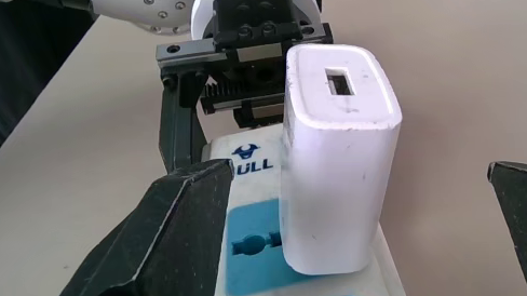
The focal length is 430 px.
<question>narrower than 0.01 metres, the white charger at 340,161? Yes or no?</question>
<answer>no</answer>
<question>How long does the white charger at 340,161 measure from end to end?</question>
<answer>2.6 inches</answer>
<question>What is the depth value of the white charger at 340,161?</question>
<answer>3.9 inches</answer>
